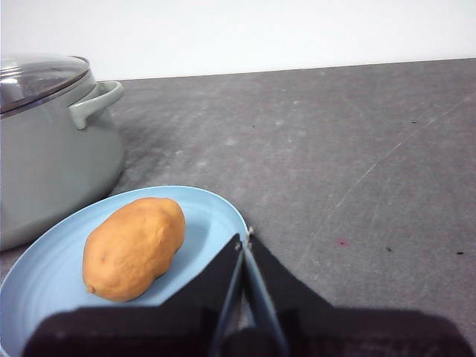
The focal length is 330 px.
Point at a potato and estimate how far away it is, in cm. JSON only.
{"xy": [129, 251], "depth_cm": 24.5}
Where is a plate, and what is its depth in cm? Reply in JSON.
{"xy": [43, 285], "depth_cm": 28.8}
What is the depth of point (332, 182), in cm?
36.7
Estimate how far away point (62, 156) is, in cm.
32.1
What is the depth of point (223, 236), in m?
0.312
